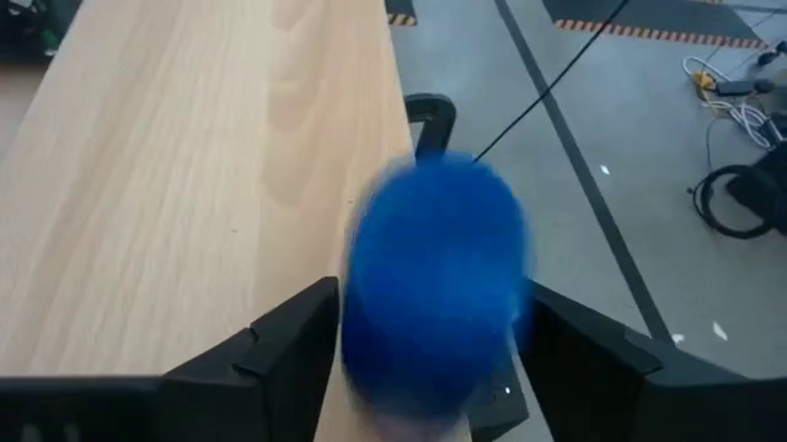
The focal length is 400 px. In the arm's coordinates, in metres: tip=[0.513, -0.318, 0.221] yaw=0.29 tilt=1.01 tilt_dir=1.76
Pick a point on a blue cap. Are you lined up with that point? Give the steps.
Blue cap: at (433, 289)
Going straight down, the gripper lands at: (431, 291)
Offset right in the image ≈ -0.007 m
Offset up in the image ≈ -0.014 m
Image right, in the arm's axes = (cos(yaw), sin(yaw)) = (cos(0.29), sin(0.29)) = (0.958, 0.286)
Image up, in the arm's axes = (-sin(yaw), cos(yaw)) = (-0.286, 0.958)
Move = offset right × image right + offset up × image up = -0.007 × (0.958, 0.286) + (-0.014) × (-0.286, 0.958) = (-0.003, -0.015) m
Target = tip + move = (0.513, -0.318) + (-0.003, -0.015) = (0.510, -0.333) m
Length of the move = √((-0.003)² + (-0.015)²) = 0.015 m
Lined up (within 0.02 m)? 0.015 < 0.02, so yes
